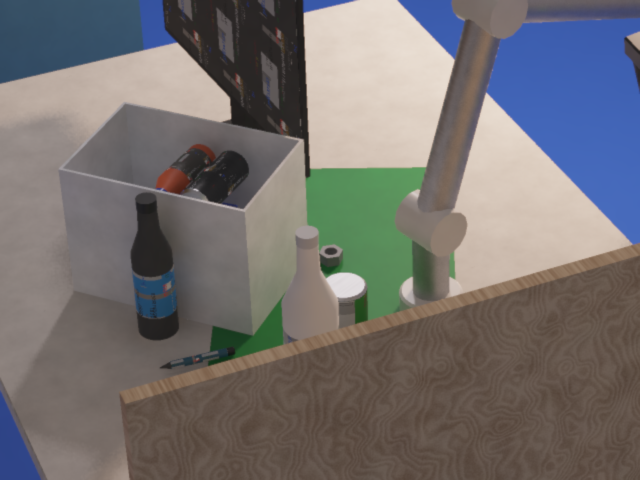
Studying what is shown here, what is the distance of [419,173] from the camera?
10.574 ft

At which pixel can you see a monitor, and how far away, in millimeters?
(250, 59), 3069 millimeters

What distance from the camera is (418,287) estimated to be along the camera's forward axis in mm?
2880

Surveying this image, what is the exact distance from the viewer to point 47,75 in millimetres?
3519

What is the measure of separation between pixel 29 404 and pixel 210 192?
15.64 inches

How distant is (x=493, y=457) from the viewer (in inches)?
86.38

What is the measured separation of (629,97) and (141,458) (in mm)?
2949

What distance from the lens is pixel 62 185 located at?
9.448 feet

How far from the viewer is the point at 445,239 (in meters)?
2.812

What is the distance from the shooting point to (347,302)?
108.46 inches

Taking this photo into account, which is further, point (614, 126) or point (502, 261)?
point (614, 126)

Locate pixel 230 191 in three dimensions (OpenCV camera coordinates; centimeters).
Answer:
(-13.1, -7.1, 290.0)

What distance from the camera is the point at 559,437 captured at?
87.39 inches

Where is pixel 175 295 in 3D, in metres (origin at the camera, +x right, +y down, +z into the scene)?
(-0.210, 0.081, 2.871)

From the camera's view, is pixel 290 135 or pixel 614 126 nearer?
pixel 290 135

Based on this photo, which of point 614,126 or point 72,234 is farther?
point 614,126

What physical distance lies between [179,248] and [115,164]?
238mm

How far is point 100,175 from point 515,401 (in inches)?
40.30
